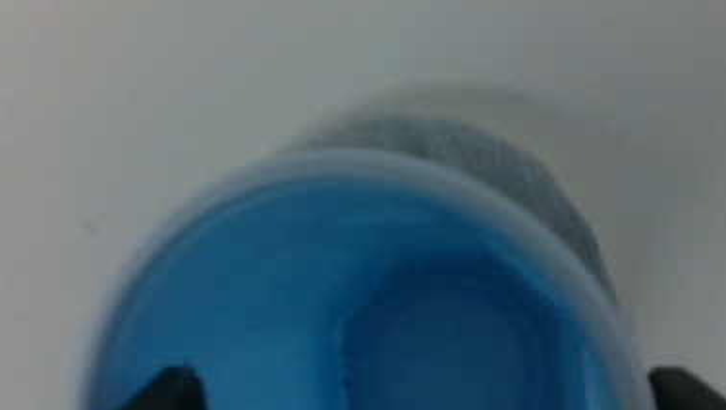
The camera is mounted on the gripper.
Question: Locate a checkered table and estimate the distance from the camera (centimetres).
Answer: This photo doesn't show any checkered table.

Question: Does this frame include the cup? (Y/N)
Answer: Y

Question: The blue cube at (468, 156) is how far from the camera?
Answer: I can't see the blue cube here.

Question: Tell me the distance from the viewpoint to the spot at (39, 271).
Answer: 20.4 cm

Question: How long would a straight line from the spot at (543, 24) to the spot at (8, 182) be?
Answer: 12.9 cm

